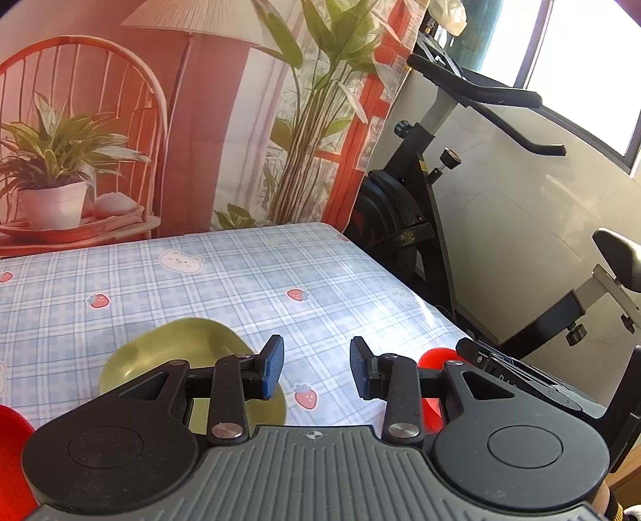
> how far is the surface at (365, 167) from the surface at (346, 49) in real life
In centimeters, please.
approx 33.3 centimeters
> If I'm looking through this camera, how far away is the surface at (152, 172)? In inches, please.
It's roughly 18.8 inches from the lens.
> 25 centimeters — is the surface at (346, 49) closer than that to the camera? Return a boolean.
False
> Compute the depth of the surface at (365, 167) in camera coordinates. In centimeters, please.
About 76.5 centimeters from the camera.
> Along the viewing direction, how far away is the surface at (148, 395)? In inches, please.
Estimated at 2.9 inches.
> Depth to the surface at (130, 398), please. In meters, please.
The surface at (130, 398) sits about 0.068 meters away.
